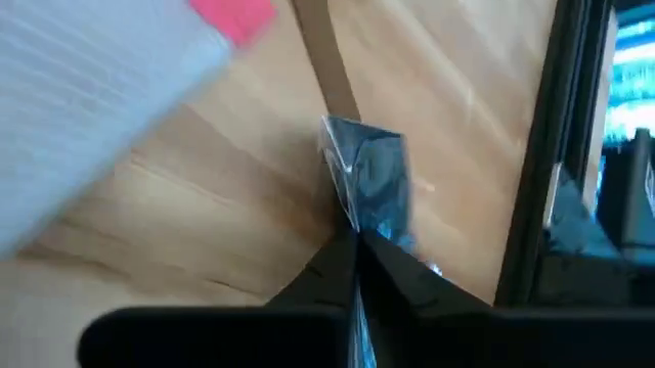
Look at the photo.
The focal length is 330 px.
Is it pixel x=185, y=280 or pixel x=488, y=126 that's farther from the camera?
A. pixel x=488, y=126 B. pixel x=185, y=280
A
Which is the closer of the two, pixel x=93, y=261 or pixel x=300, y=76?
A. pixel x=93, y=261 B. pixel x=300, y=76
A
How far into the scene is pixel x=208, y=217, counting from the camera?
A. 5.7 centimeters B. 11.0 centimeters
B
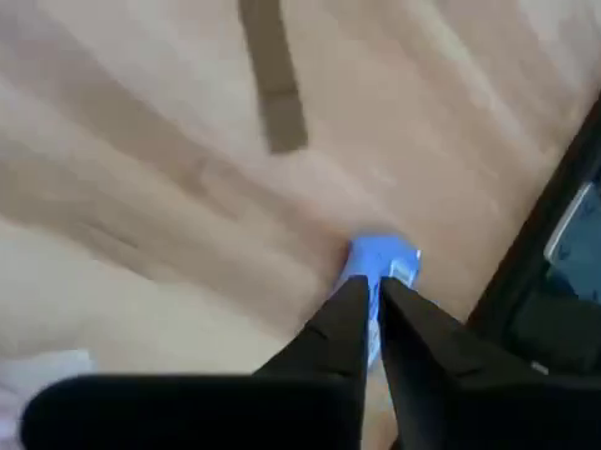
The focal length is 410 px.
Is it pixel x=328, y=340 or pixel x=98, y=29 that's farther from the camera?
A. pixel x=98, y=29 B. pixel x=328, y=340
A
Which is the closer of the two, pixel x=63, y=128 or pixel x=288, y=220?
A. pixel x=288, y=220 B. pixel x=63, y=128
B
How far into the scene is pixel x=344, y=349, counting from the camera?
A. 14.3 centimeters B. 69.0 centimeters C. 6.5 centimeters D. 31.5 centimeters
C
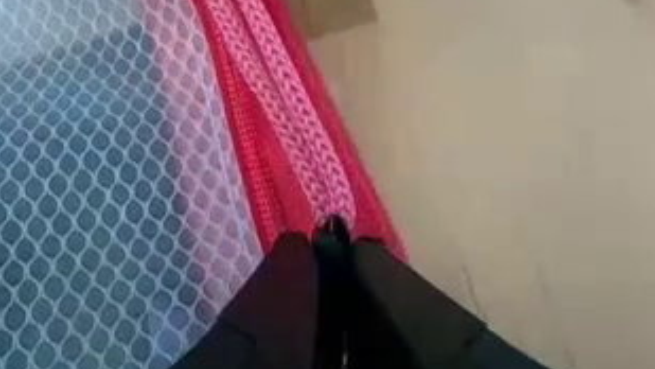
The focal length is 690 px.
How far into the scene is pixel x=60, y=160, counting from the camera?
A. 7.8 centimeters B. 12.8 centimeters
B
